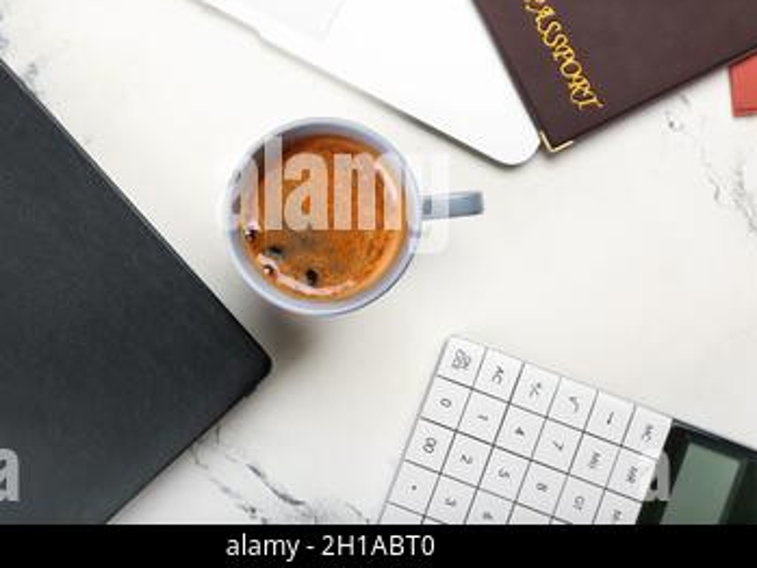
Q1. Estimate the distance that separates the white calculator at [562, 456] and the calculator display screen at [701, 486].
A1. around 6.8 cm

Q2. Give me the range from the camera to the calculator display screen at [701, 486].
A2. around 80.5 cm

